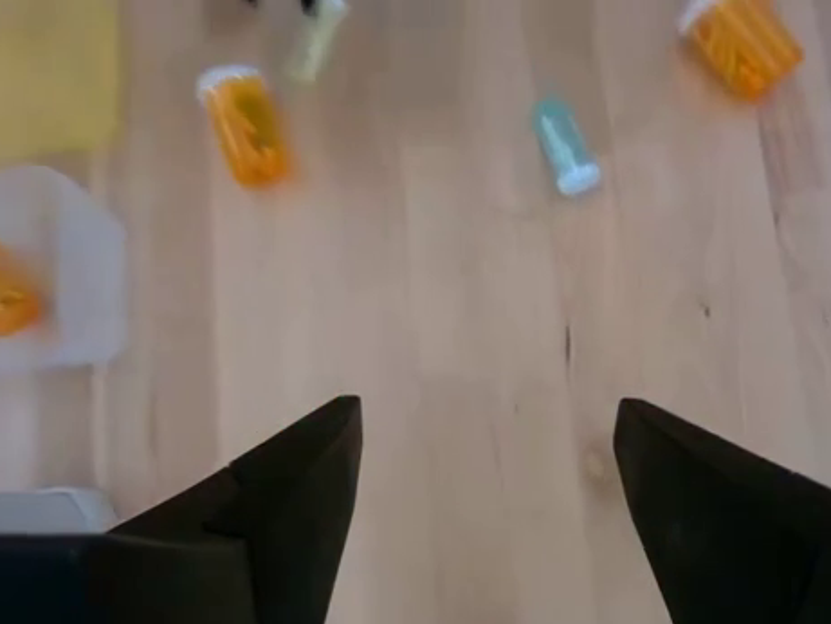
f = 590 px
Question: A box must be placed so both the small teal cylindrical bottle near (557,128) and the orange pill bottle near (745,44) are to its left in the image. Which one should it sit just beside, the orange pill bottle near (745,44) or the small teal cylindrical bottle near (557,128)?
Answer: the orange pill bottle

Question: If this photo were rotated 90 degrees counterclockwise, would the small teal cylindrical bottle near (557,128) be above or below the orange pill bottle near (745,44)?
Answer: below

